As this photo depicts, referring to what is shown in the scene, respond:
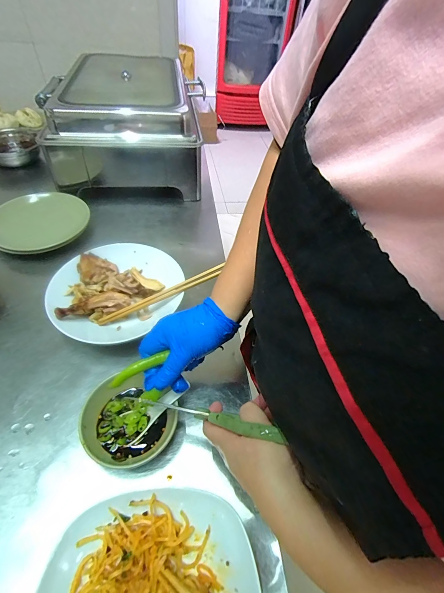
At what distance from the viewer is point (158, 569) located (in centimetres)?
28.1

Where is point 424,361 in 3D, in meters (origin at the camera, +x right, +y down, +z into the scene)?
(0.082, 0.026, 0.117)

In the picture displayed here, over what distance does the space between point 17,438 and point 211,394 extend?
0.843 feet

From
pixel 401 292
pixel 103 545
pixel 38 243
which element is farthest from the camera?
pixel 38 243

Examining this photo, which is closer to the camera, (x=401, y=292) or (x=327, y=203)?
(x=401, y=292)

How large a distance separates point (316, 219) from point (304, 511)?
211 mm

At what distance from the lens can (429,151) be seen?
122 millimetres

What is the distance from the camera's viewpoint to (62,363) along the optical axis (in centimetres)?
44.5

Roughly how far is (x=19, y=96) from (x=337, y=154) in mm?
1892

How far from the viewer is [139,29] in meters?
1.355

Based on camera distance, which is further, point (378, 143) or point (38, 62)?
point (38, 62)

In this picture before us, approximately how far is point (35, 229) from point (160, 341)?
445 millimetres

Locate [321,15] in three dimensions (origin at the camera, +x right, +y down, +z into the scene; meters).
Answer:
(0.058, -0.165, 0.171)

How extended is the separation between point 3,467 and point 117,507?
0.168 meters

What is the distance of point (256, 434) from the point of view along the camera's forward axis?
260 mm

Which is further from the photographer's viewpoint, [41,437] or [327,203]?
[41,437]

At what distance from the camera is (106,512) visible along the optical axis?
298mm

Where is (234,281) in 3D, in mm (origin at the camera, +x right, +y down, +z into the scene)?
(14, -17, 319)

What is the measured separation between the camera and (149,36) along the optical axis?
1391mm

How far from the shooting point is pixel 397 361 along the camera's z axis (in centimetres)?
12.6

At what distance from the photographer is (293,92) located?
25.8 centimetres

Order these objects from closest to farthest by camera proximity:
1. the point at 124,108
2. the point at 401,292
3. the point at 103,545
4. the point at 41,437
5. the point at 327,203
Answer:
the point at 401,292, the point at 327,203, the point at 103,545, the point at 41,437, the point at 124,108

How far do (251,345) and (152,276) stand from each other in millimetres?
237
